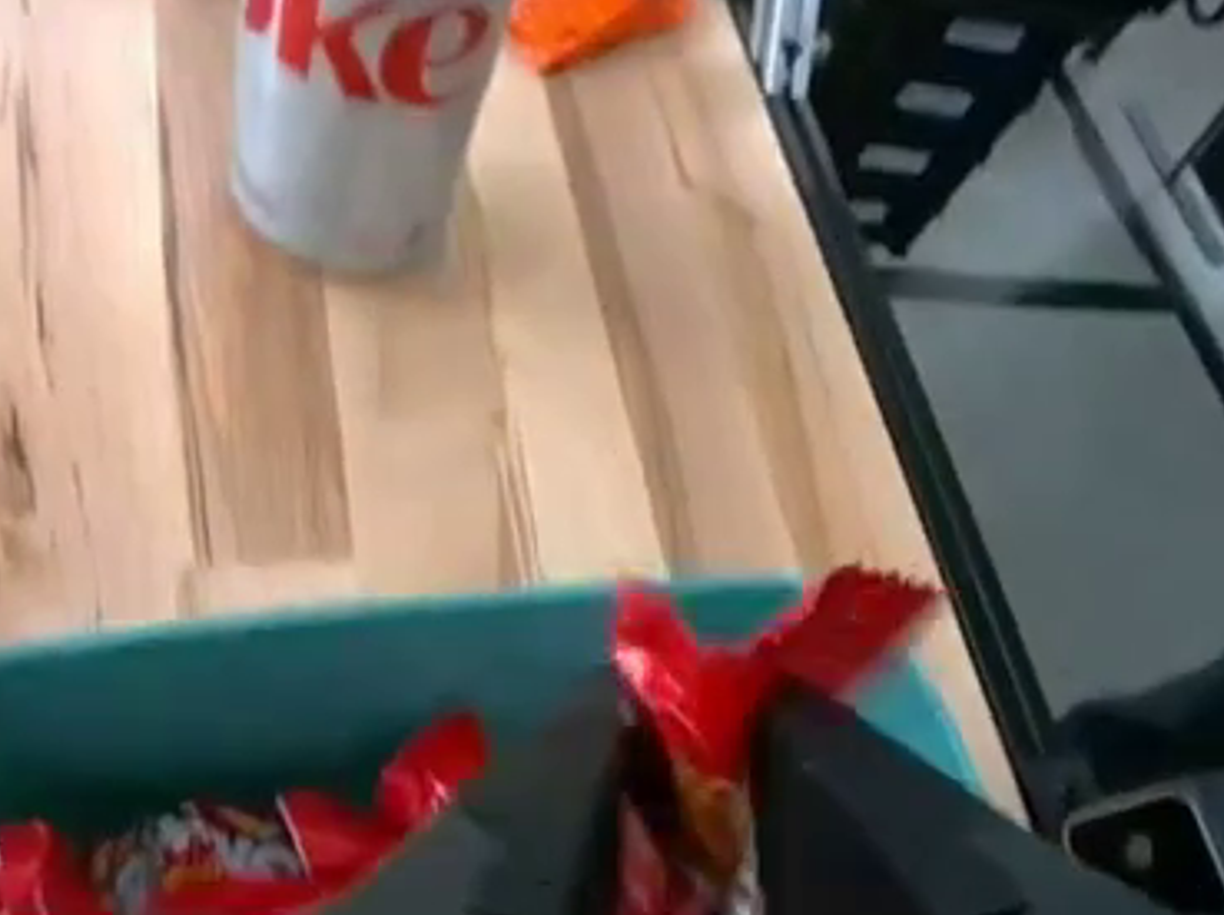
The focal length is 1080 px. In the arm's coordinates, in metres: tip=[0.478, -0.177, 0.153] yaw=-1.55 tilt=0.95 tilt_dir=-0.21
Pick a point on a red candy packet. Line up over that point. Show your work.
Red candy packet: at (698, 757)
Spot straight below the gripper: (696, 723)
Error right in the image ≈ -0.003 m
Error up in the image ≈ -0.007 m
Image right, in the arm's axes = (cos(yaw), sin(yaw)) = (cos(-1.55), sin(-1.55)) = (0.021, -1.000)
Image up, in the arm's axes = (-sin(yaw), cos(yaw)) = (1.000, 0.021)
Move = error right × image right + error up × image up = -0.003 × (0.021, -1.000) + (-0.007) × (1.000, 0.021) = (-0.007, 0.003) m
Goal = tip + move = (0.478, -0.177) + (-0.007, 0.003) = (0.471, -0.174) m
Distance to move = √((-0.007)² + 0.003²) = 0.008 m
Lined up before moving (within 0.02 m)? 0.008 < 0.02, so yes
